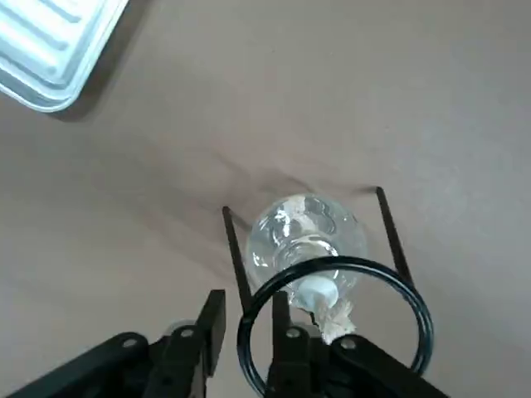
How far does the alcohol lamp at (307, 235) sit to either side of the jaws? Right by 35 mm
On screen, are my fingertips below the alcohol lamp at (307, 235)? Yes
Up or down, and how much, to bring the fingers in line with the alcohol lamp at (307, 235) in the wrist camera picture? Up by 19 mm
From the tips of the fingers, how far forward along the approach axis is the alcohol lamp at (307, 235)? 71 mm
